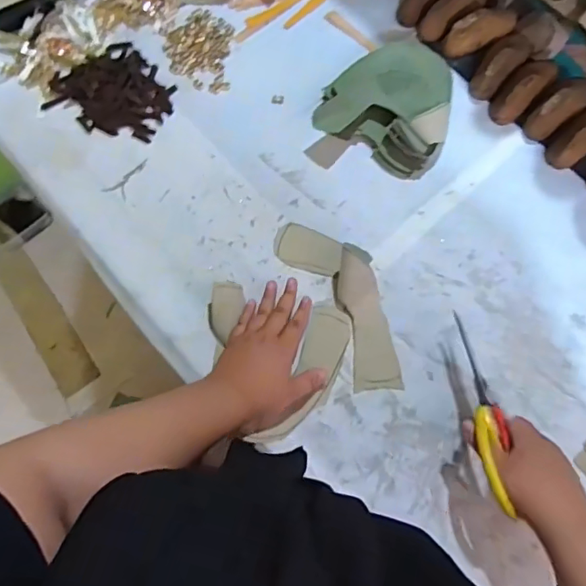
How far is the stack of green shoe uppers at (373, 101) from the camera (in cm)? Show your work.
Edge pixels: (324, 88), (438, 156)
Actual span ~ 18.5 cm
Span in pixels = sqrt((438 - 324)**2 + (156 - 88)**2) = 133 px
Focal length ~ 530 px
Distance = focal length * actual span / span in pixels = 530 * 18.5 / 133 = 73.7 cm
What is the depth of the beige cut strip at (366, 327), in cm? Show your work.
Edge pixels: (348, 244), (379, 390)
Actual span ~ 18.3 cm
Span in pixels = sqrt((379 - 348)**2 + (390 - 244)**2) = 149 px
Distance = focal length * actual span / span in pixels = 530 * 18.3 / 149 = 65.1 cm
